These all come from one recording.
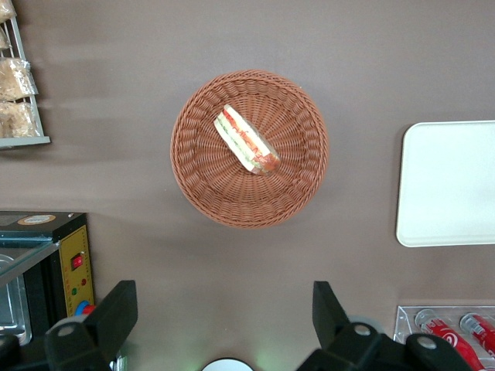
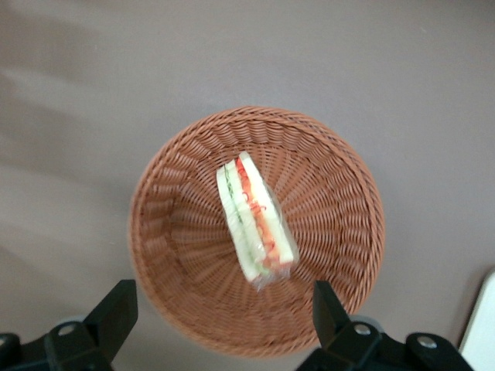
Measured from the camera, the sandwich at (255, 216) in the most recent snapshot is 0.294m away.
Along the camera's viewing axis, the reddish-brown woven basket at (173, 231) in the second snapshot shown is 0.387m out.
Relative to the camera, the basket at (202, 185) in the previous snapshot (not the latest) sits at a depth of 0.608m.
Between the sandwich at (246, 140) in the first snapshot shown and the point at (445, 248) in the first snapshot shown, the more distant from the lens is the point at (445, 248) in the first snapshot shown.
